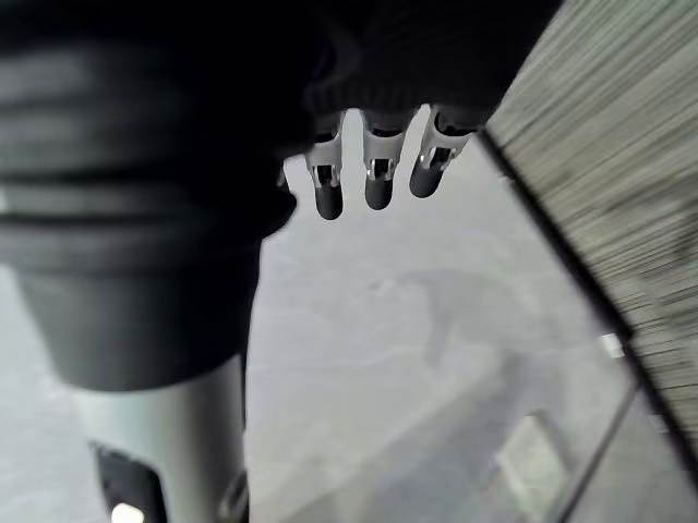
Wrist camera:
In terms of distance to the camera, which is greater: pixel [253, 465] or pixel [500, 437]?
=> pixel [500, 437]
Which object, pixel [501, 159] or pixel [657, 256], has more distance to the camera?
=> pixel [501, 159]
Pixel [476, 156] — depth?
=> 61.9 cm
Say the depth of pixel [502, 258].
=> 52.9 cm
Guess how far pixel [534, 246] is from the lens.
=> 57.3 cm
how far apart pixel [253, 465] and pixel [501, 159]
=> 66.8 cm
